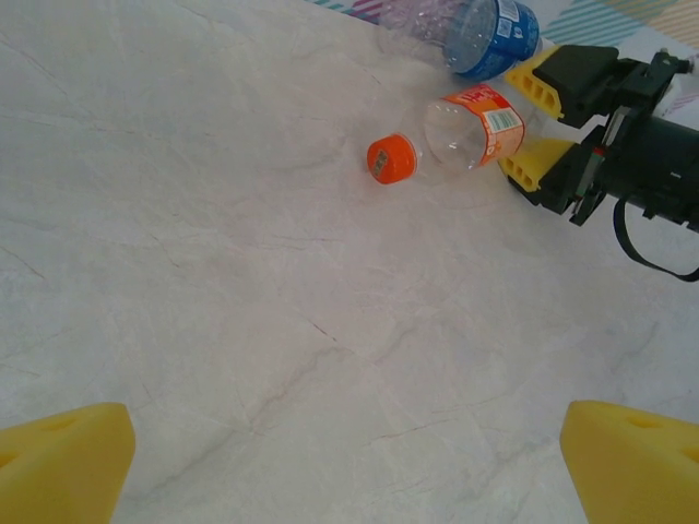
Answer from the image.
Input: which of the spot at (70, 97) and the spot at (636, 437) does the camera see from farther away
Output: The spot at (70, 97) sits farther back.
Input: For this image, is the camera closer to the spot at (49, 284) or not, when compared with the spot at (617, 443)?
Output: No.
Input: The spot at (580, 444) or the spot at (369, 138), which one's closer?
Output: The spot at (580, 444) is nearer.
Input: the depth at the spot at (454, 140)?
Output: The spot at (454, 140) sits about 11.8 inches away.
